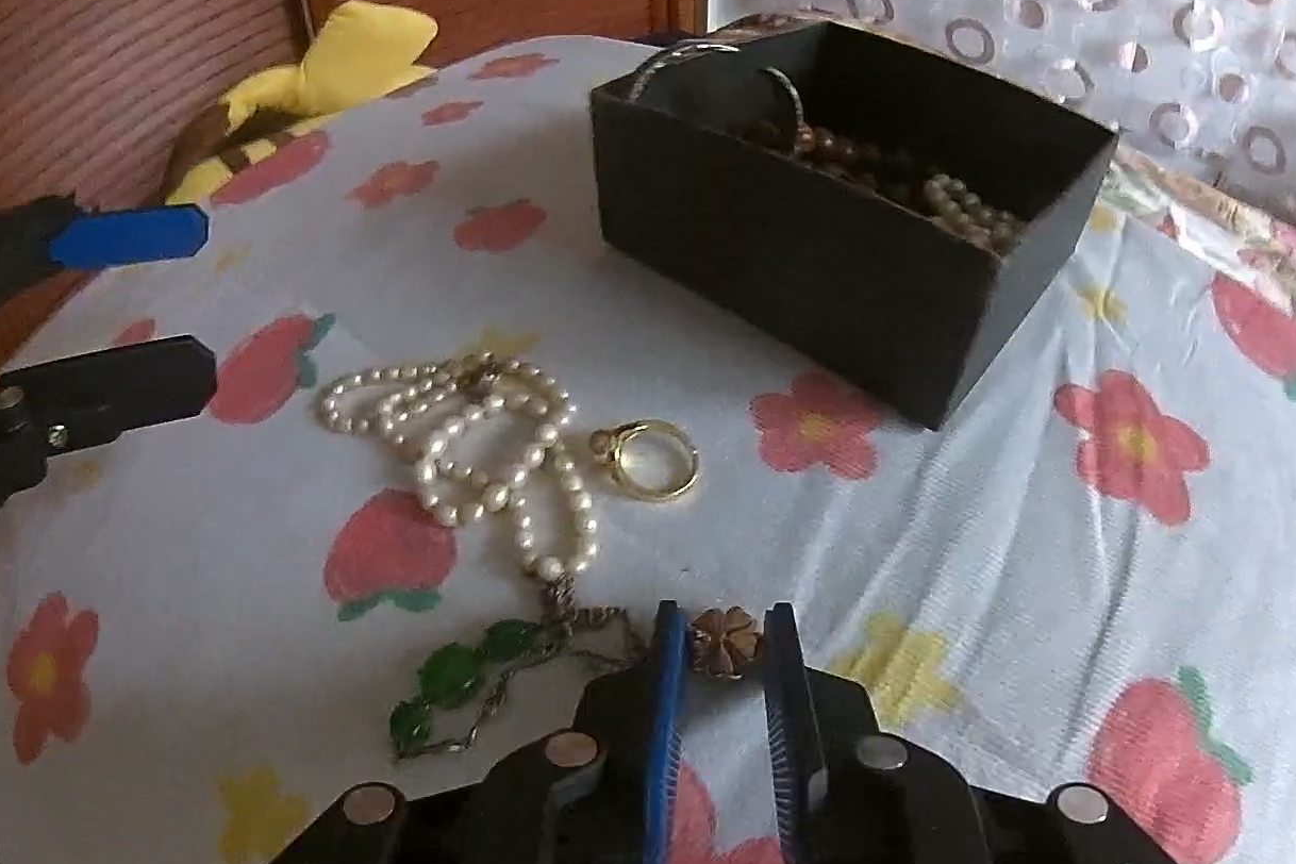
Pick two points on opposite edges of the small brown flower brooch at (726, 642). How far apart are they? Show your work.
Physical span: about 1.4 cm
Edge pixels: (726, 609), (726, 678)
Span in the image = 678 - 609 = 69 px
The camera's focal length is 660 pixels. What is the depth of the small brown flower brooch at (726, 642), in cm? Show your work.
Depth = focal length * physical span / span in the image = 660 * 1.4 / 69 = 13.4 cm
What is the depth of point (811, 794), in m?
0.07
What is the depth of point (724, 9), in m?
1.88
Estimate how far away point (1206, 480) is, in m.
0.16
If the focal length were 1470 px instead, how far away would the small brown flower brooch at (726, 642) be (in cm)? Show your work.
Depth = focal length * physical span / span in the image = 1470 * 1.4 / 69 = 29.8 cm
